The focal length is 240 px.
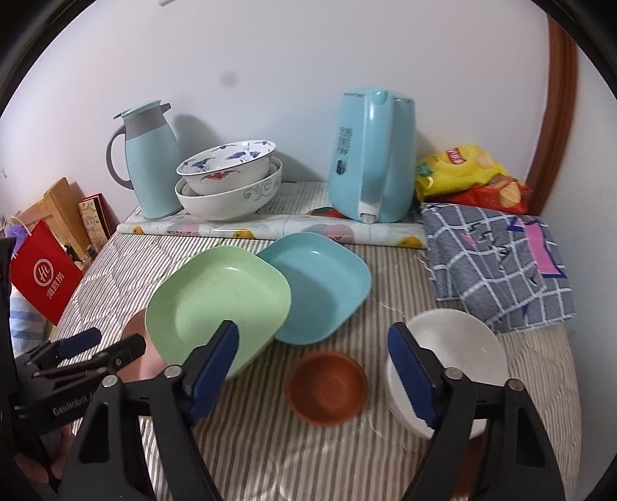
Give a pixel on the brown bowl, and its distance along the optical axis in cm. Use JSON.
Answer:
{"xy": [327, 387], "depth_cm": 20.3}

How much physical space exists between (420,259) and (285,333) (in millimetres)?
213

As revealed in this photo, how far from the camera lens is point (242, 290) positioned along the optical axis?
24.6 centimetres

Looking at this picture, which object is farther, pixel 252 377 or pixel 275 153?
pixel 275 153

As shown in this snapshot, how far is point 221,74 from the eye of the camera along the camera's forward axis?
1.074 ft

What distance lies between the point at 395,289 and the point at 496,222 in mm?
185

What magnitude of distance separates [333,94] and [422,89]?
170 millimetres

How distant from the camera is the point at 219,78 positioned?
1.094 ft

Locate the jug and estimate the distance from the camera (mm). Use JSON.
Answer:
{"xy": [149, 158], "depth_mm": 334}

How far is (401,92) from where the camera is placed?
0.332 meters

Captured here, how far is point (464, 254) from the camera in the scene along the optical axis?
0.778 feet

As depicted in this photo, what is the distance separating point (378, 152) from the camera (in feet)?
0.774

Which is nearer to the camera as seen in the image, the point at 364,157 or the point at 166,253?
the point at 364,157

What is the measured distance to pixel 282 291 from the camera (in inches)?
8.65

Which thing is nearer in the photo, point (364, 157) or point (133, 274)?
point (364, 157)

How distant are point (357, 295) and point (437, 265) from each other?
113 mm

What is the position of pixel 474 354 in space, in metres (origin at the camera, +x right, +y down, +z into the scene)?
(0.156, 0.089, 0.180)

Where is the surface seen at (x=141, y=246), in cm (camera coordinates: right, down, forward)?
(-33.0, -3.1, 36.5)

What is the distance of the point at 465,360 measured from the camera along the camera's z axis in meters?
0.185
